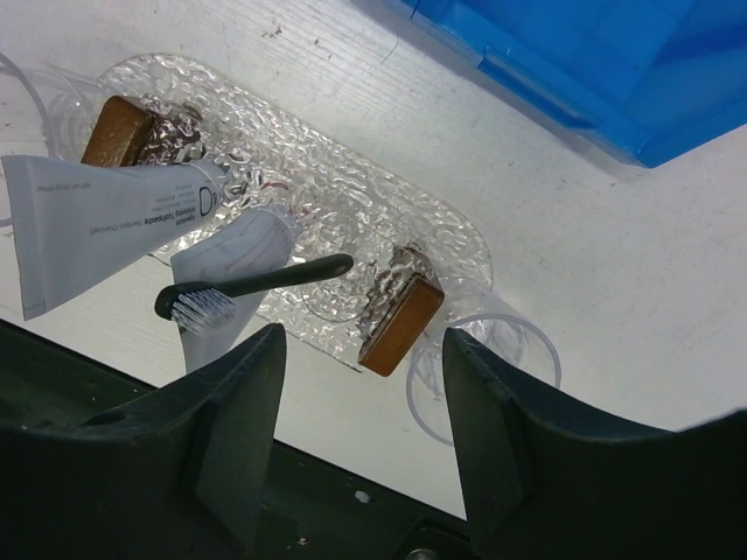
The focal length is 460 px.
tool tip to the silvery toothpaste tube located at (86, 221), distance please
About 101 mm.
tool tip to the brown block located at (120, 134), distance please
About 157 mm.
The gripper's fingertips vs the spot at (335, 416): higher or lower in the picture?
Higher.
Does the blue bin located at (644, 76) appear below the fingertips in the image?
No.
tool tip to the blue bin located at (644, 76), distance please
About 255 mm.
